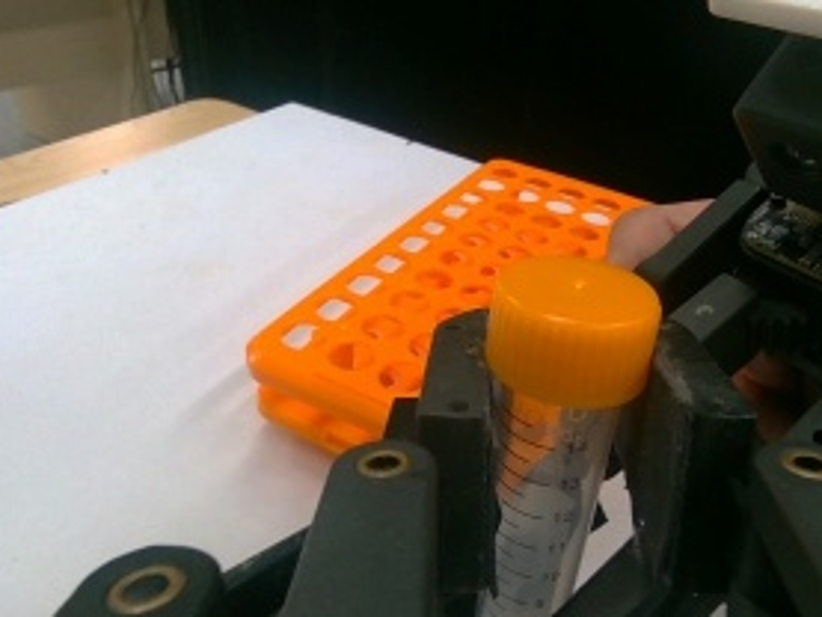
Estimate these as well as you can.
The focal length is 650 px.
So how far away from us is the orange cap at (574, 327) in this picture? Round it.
8 cm.
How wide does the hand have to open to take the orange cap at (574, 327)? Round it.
2 cm.
